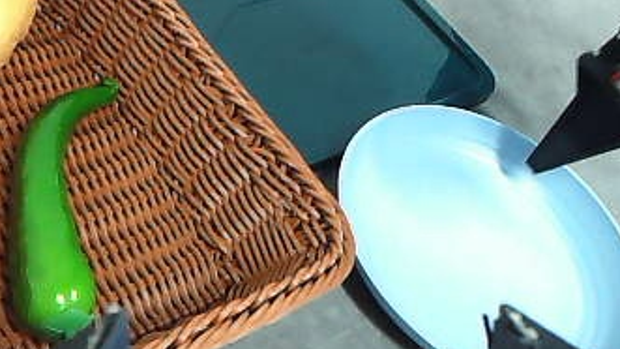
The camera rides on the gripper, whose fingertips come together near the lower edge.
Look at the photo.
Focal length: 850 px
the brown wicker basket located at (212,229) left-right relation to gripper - left
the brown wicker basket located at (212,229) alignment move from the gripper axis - left: 4.9 cm / down: 10.6 cm
